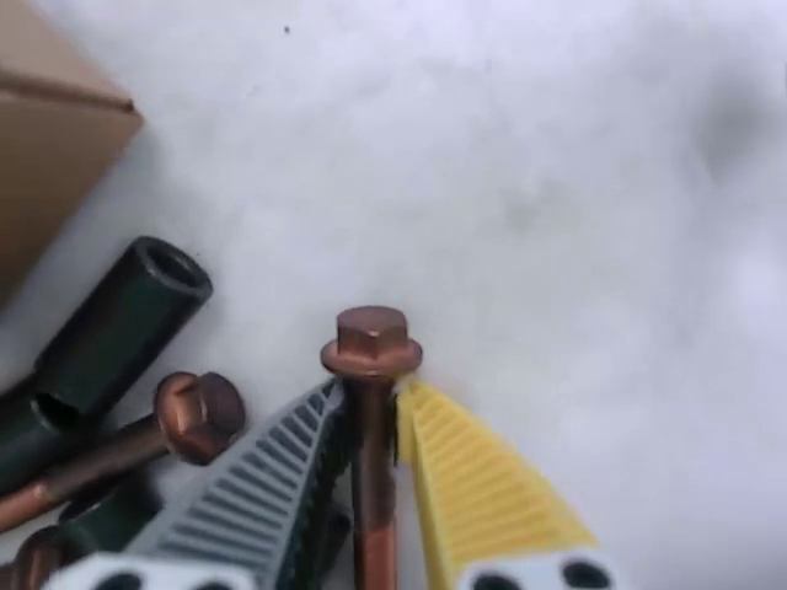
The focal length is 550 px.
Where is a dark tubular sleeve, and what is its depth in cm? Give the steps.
Position in the image: (122, 323)
Edges: (57, 399), (184, 254)
Apparent span = √((184 - 57)² + (399 - 254)²) = 193 px
True span ≈ 4.1 cm
Distance from the camera = focal length · true span / apparent span = 550 · 4.1 / 193 = 11.7 cm
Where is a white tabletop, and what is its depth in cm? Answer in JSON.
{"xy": [553, 161], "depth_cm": 12.1}
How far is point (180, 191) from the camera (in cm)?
12.5
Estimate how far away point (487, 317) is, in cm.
12.7
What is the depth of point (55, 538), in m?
0.125
